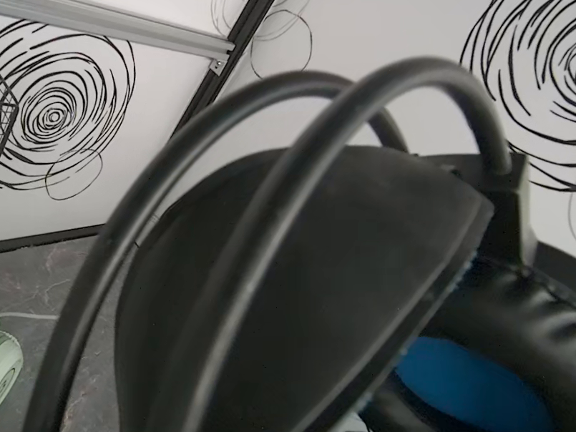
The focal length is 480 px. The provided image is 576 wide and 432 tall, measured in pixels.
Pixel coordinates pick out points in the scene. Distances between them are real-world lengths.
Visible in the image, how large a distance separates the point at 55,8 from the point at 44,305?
44.2 cm

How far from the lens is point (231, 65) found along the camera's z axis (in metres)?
0.907

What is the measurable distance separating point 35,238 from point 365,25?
0.665 metres

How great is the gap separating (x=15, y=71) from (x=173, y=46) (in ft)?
0.897

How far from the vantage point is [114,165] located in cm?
88.7

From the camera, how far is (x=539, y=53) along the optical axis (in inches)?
28.43

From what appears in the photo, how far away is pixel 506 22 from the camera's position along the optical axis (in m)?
0.733

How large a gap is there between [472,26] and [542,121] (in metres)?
0.146

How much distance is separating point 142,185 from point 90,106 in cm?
73.2

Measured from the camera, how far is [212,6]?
796mm

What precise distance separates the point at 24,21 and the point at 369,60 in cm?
52.1

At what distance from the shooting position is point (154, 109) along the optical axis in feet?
2.842

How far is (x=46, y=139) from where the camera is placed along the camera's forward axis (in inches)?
27.87

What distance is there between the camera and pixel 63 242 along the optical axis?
844mm

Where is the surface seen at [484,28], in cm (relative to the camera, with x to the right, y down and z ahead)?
(24.6, -23.6, 74.4)

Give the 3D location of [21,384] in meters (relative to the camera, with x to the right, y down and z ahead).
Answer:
(-0.371, 0.225, 0.603)

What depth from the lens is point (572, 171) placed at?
28.42 inches

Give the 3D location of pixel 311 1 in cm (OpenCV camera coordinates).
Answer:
(3.0, -33.7, 84.1)
